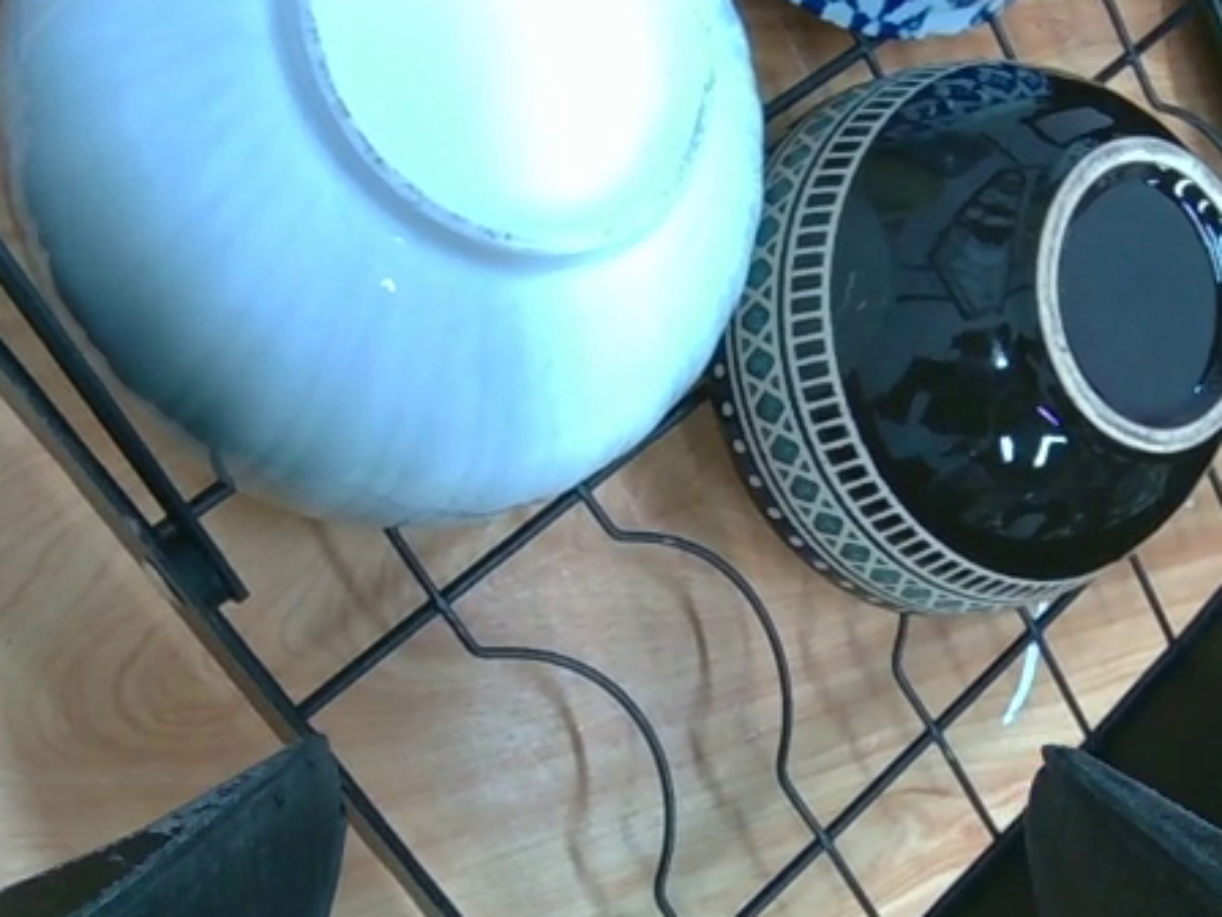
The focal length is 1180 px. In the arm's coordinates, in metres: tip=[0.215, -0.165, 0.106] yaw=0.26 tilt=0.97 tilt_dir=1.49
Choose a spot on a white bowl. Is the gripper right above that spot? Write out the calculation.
White bowl: pixel (339, 206)
Going straight down, the gripper lands at: (471, 710)
Gap right in the picture: about -0.042 m
Gap up in the picture: about 0.067 m
Picture right, in the arm's axes = (cos(yaw), sin(yaw)) = (cos(0.26), sin(0.26)) = (0.966, 0.257)
Picture up, in the arm's axes = (-sin(yaw), cos(yaw)) = (-0.257, 0.966)
Move = gap right * picture right + gap up * picture up = -0.042 * (0.966, 0.257) + 0.067 * (-0.257, 0.966) = (-0.058, 0.054) m
New position = tip + move = (0.215, -0.165) + (-0.058, 0.054) = (0.157, -0.111) m
Distance to move = sqrt((-0.058)^2 + 0.054^2) = 0.079 m
Lined up (within 0.02 m)? 0.079 >= 0.02, so no
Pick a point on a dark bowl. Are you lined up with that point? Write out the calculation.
Dark bowl: pixel (994, 315)
Going straight down, the gripper lands at: (471, 710)
Gap right in the picture: about 0.063 m
Gap up in the picture: about 0.069 m
Picture right, in the arm's axes = (cos(yaw), sin(yaw)) = (cos(0.26), sin(0.26)) = (0.966, 0.257)
Picture up, in the arm's axes = (-sin(yaw), cos(yaw)) = (-0.257, 0.966)
Move = gap right * picture right + gap up * picture up = 0.063 * (0.966, 0.257) + 0.069 * (-0.257, 0.966) = (0.043, 0.083) m
New position = tip + move = (0.215, -0.165) + (0.043, 0.083) = (0.258, -0.082) m
Distance to move = sqrt(0.043^2 + 0.083^2) = 0.093 m
Lined up (within 0.02 m)? 0.093 >= 0.02, so no
